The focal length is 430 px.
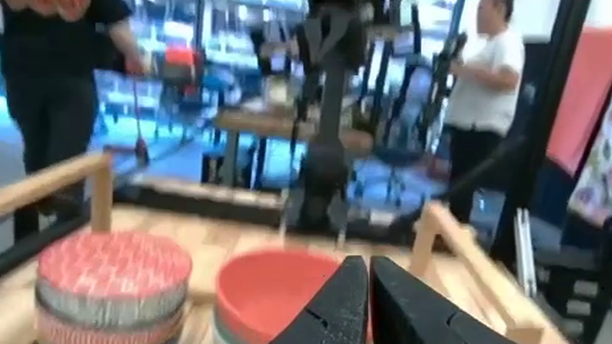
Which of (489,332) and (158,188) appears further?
(158,188)

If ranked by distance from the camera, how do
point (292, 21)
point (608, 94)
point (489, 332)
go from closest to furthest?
point (489, 332) < point (292, 21) < point (608, 94)

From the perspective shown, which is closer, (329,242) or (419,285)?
(419,285)

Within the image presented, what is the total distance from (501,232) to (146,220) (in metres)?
0.66

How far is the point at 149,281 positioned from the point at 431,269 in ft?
1.70

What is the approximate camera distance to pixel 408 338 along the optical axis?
0.07 m

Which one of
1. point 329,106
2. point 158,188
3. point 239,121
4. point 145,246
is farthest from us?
point 239,121

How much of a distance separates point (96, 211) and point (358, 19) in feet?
1.17

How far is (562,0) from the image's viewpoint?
2.300ft

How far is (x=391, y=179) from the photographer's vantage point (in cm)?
417.2

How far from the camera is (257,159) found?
3415 mm

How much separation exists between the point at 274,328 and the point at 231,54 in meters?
4.64

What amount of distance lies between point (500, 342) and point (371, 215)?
864mm

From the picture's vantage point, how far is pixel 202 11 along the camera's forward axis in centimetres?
461.5

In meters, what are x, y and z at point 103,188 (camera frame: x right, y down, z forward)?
(-0.225, 0.019, 0.489)

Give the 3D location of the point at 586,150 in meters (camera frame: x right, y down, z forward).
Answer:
(2.276, -0.180, 3.364)

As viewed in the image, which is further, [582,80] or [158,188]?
[582,80]

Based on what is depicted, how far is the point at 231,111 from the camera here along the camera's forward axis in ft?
7.71

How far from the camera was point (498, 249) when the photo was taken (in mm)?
813

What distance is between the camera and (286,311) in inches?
16.84

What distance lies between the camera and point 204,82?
15.764 feet

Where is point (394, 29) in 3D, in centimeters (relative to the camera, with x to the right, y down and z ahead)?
(9.4, -15.1, 46.3)

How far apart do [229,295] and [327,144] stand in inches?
16.99
